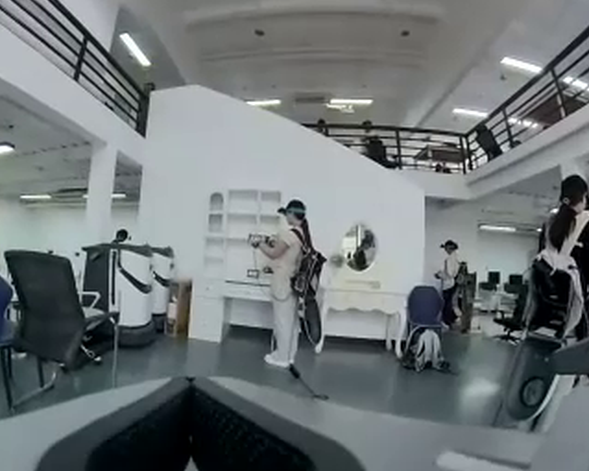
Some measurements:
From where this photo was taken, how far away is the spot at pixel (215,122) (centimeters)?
383.8 cm.

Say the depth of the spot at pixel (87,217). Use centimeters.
273.4 cm.

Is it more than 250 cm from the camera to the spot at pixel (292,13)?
Yes.

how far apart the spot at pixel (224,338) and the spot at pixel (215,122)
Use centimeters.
302.8 cm.

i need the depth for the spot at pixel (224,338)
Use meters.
3.235 m.

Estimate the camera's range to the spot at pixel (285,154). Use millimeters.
3835 mm.

